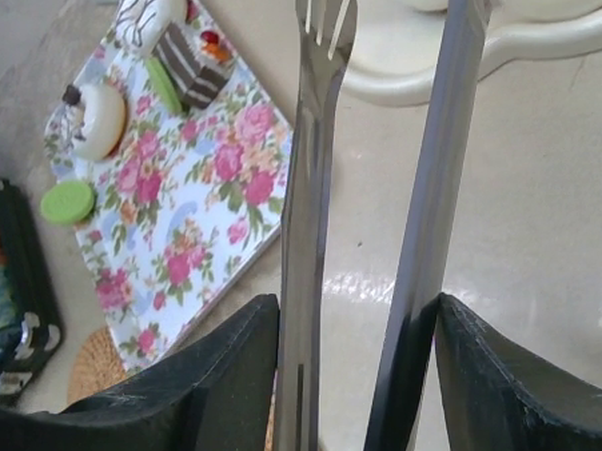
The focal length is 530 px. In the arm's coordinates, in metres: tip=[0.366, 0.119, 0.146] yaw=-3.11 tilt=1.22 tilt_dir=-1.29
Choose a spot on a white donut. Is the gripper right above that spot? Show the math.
White donut: at (154, 2)
Spot straight below the gripper: (504, 338)
Gap right in the picture ≈ -0.243 m
Gap up in the picture ≈ 0.267 m
Picture right, in the arm's axes = (cos(yaw), sin(yaw)) = (cos(-3.11), sin(-3.11)) = (-1.000, -0.032)
Picture up, in the arm's axes = (-sin(yaw), cos(yaw)) = (0.032, -1.000)
Move = gap right × picture right + gap up × picture up = -0.243 × (-1.000, -0.032) + 0.267 × (0.032, -1.000) = (0.252, -0.259) m
Target = tip + move = (0.366, 0.119) + (0.252, -0.259) = (0.618, -0.140) m
Distance to move = √(0.252² + (-0.259)²) = 0.361 m
Lined up (within 0.02 m)? 0.361 ≥ 0.02, so no
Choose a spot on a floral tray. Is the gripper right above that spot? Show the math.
Floral tray: at (188, 187)
Spot straight below the gripper: (504, 338)
Gap right in the picture ≈ -0.228 m
Gap up in the picture ≈ 0.121 m
Picture right, in the arm's axes = (cos(yaw), sin(yaw)) = (cos(-3.11), sin(-3.11)) = (-1.000, -0.032)
Picture up, in the arm's axes = (-sin(yaw), cos(yaw)) = (0.032, -1.000)
Move = gap right × picture right + gap up × picture up = -0.228 × (-1.000, -0.032) + 0.121 × (0.032, -1.000) = (0.232, -0.114) m
Target = tip + move = (0.366, 0.119) + (0.232, -0.114) = (0.598, 0.005) m
Distance to move = √(0.232² + (-0.114)²) = 0.258 m
Lined up (within 0.02 m)? 0.258 ≥ 0.02, so no
